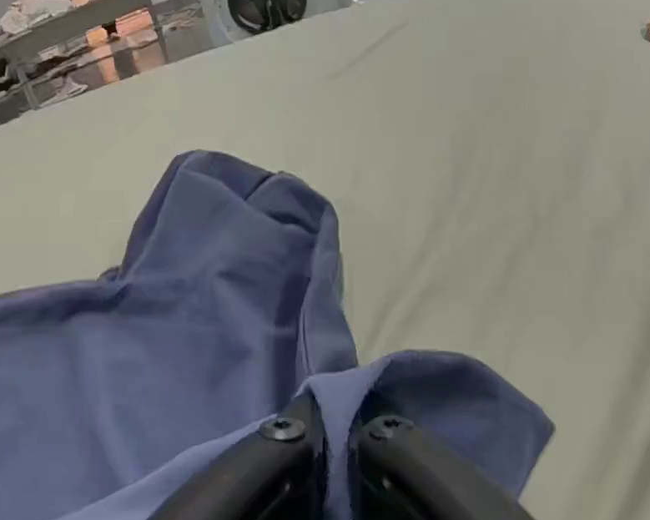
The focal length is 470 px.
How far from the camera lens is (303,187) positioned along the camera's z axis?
1.033 ft

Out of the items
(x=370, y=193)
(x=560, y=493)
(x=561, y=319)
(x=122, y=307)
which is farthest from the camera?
(x=370, y=193)

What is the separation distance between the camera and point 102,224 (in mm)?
431

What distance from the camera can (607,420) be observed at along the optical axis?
0.185 m

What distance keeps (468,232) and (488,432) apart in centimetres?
18.3

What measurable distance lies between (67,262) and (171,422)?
0.238 m

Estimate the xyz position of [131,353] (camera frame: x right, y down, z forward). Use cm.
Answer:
(-11.9, 6.0, 27.8)

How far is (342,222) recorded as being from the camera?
1.124 feet

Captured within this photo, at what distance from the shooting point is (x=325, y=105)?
51.1cm

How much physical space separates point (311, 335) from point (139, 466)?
11.1 centimetres

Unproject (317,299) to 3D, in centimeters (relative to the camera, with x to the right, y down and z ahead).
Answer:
(-0.4, 2.1, 24.9)

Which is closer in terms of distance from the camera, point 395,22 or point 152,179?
point 152,179

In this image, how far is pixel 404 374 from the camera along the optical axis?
132 millimetres

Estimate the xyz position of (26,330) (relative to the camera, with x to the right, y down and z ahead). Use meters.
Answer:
(-0.235, 0.063, 0.328)

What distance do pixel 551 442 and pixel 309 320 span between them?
0.130 meters

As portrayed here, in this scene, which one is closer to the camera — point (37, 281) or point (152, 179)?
point (37, 281)

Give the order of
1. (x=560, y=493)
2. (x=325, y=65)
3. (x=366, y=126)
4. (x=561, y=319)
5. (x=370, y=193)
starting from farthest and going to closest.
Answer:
1. (x=325, y=65)
2. (x=366, y=126)
3. (x=370, y=193)
4. (x=561, y=319)
5. (x=560, y=493)

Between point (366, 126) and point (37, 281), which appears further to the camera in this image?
point (366, 126)

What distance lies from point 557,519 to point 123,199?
452 mm

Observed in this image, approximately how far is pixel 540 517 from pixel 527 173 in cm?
24.5

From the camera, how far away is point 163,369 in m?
0.261

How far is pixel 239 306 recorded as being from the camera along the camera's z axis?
0.253 m

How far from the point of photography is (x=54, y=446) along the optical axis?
241mm
